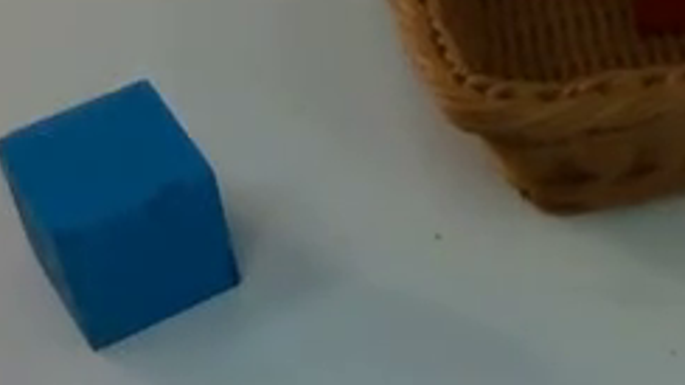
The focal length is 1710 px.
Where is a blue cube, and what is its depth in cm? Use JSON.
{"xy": [116, 189], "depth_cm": 48.5}
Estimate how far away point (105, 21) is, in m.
0.610
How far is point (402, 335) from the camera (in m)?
0.510
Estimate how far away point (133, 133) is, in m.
0.500
